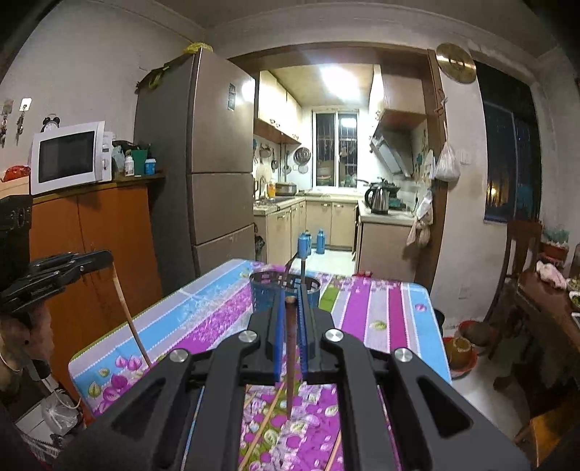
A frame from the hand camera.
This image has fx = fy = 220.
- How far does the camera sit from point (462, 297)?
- ~1.31 m.
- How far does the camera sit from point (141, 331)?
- ~0.44 m.
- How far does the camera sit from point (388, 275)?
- ~1.74 m.
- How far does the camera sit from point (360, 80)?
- ~2.11 m.
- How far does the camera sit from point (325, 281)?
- ~0.74 m.
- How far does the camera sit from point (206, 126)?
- ~0.95 m.
